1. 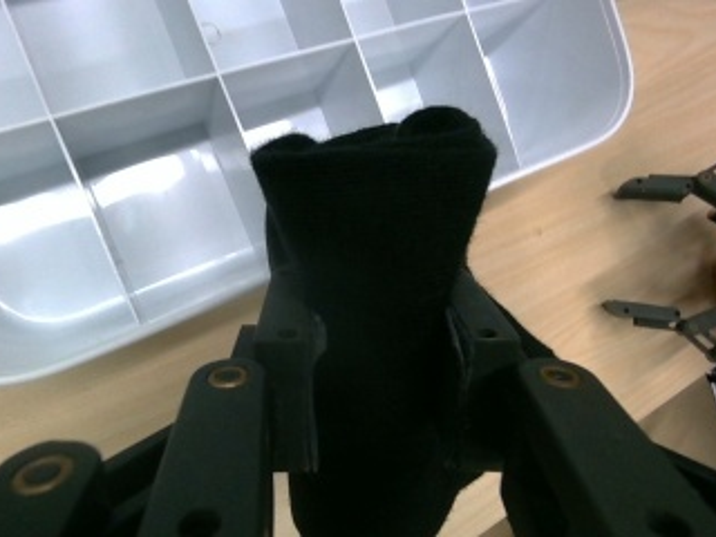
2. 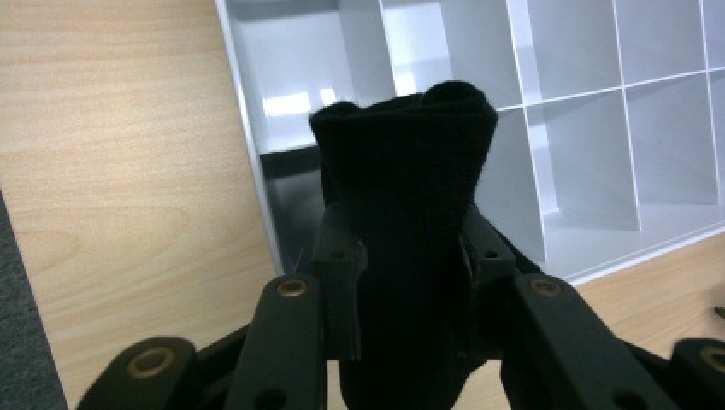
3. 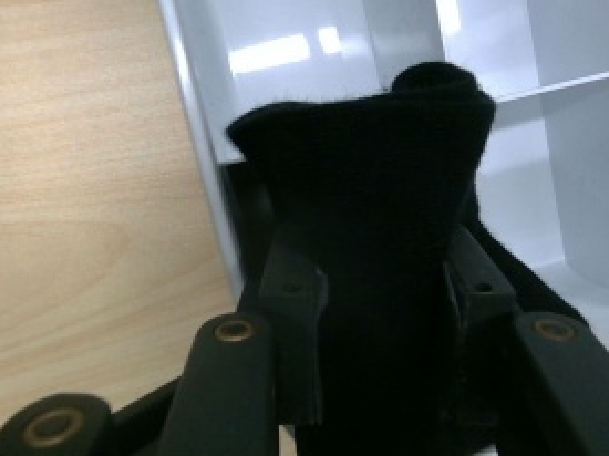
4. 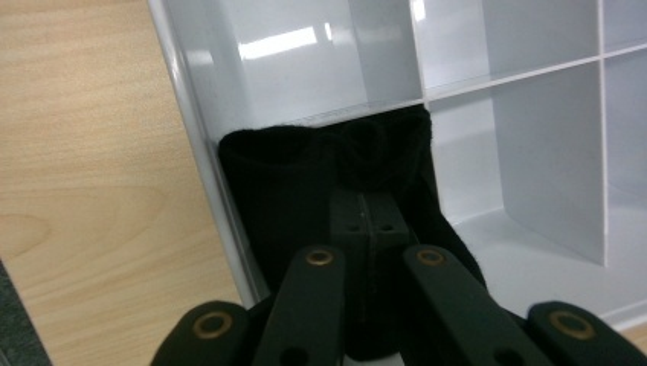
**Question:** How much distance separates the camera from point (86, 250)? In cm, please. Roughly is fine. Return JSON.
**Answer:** {"answer_cm": 14}

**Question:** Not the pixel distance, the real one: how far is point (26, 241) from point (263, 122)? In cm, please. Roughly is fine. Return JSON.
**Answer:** {"answer_cm": 11}

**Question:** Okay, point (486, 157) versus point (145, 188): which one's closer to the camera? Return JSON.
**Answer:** {"answer": "point (145, 188)"}

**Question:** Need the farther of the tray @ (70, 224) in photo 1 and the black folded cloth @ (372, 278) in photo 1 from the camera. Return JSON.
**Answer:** {"answer": "tray"}

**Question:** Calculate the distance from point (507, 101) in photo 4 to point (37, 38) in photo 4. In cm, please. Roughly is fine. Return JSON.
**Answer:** {"answer_cm": 19}

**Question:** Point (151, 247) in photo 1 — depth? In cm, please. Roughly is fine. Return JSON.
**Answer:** {"answer_cm": 22}

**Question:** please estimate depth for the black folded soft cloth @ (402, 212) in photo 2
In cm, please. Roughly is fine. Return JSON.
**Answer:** {"answer_cm": 8}

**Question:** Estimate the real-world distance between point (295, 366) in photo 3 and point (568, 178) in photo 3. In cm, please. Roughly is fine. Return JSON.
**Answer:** {"answer_cm": 14}

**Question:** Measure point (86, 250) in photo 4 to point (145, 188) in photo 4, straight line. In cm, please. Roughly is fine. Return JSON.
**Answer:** {"answer_cm": 4}

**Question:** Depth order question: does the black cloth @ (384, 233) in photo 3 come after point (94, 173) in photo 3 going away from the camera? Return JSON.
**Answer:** {"answer": false}

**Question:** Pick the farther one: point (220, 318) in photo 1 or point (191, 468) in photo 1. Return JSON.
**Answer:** {"answer": "point (220, 318) in photo 1"}

